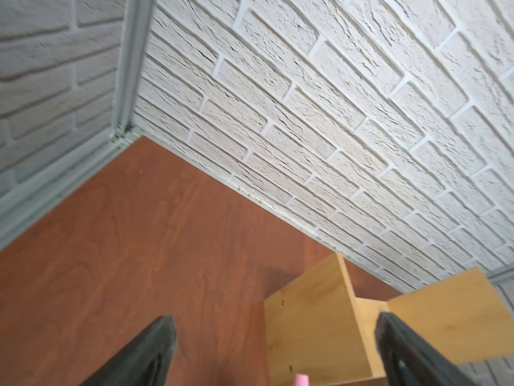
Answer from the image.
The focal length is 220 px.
Which way must you shift to be aligned with the rack at column 314, row 327: left or right?
Answer:
Confirmed: right.
gripper pushed 7 cm where it points... still short of the rack at column 314, row 327? Yes or no?
Answer:
yes
Measure how far the rack at column 314, row 327 sits above or below the gripper's centerline in the wrist view. (in centimetres)
Answer:
Offset is 22.3 cm down.
